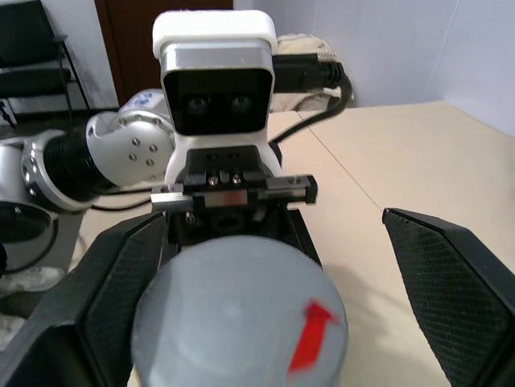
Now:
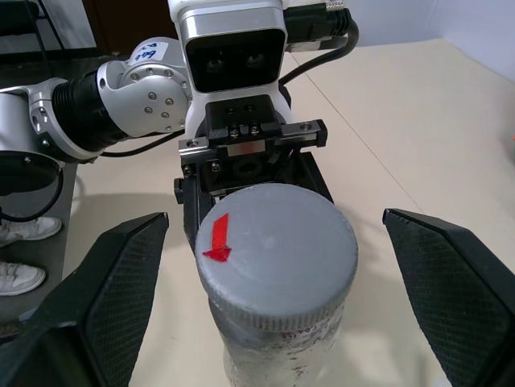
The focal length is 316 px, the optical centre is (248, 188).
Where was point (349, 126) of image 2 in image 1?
[355, 185]
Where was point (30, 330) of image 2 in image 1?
on the gripper
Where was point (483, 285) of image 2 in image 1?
on the gripper
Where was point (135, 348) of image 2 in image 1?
on the gripper
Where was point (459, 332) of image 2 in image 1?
on the gripper
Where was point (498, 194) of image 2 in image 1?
out of view
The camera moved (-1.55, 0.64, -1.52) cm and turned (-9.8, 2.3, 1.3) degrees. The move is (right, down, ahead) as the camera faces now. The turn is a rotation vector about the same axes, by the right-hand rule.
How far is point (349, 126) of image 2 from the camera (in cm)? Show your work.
In image 1: (355, 185)
Lens distortion: small
Without the rotation = (355, 185) rotated by (9.8, -2.3, -1.3) degrees = (342, 128)
Parallax in x = 342 − 349 = -7 px, too small to triangulate
Depth ≈ 49.3 cm
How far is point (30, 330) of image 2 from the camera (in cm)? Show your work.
In image 1: it moves with the camera, so can't triangulate
Depth ≈ 5.3 cm
